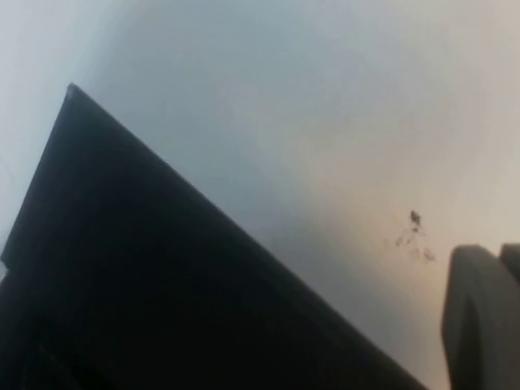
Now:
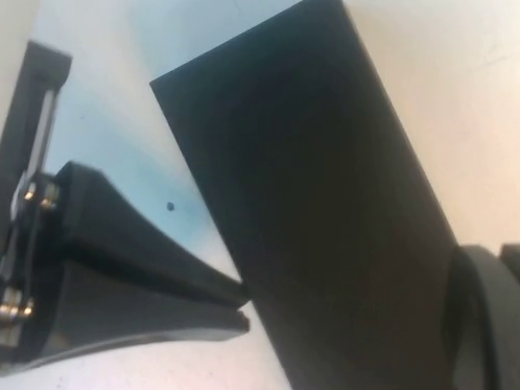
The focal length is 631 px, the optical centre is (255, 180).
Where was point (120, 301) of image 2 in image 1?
out of view
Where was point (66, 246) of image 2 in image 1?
out of view
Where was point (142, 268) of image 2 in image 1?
out of view
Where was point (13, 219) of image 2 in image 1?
out of view
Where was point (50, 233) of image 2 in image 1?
out of view
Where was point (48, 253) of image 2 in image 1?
moved
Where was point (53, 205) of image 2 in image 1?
out of view
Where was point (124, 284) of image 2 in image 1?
out of view
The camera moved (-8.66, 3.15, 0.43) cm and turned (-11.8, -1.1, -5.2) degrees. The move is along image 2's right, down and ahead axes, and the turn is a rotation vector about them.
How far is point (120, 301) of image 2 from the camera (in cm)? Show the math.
In image 1: out of view, so can't triangulate
Depth: about 18.6 cm
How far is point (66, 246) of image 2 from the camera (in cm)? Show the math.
In image 1: out of view, so can't triangulate
Depth: about 18.0 cm
